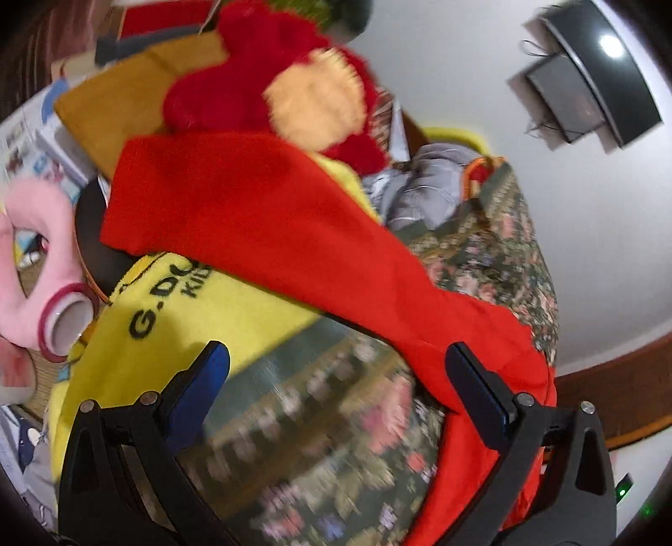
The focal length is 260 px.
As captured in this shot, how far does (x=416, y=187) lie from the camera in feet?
1.243

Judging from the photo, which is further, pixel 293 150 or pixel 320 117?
pixel 320 117

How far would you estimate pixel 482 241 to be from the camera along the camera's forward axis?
0.397 metres

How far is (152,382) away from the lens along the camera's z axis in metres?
0.096

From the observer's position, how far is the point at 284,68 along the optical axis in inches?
6.95

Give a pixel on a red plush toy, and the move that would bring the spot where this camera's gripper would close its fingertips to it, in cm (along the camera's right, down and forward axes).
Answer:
(269, 84), offset (-5.7, -19.3, 4.0)

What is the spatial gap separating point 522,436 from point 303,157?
213mm

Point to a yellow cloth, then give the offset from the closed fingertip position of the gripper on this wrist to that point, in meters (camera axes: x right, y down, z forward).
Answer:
[177,319], offset (-0.087, -0.008, -0.012)

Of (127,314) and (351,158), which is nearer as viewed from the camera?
(127,314)

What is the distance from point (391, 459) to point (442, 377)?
7.3 cm

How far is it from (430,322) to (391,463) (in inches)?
4.57

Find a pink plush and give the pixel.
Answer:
(38,269)

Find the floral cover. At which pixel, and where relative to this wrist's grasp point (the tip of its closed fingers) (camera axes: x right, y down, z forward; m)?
(328, 441), offset (-0.004, 0.055, -0.016)

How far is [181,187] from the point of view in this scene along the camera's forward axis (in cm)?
16.1

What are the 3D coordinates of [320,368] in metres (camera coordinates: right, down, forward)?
(-0.009, 0.053, 0.134)

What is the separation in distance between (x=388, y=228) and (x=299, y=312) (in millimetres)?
225

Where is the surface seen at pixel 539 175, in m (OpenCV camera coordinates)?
(1.060, -0.498, 0.966)

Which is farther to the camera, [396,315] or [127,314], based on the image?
[396,315]

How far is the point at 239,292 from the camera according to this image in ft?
0.465

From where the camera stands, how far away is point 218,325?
12.6cm

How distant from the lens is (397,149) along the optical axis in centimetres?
66.5
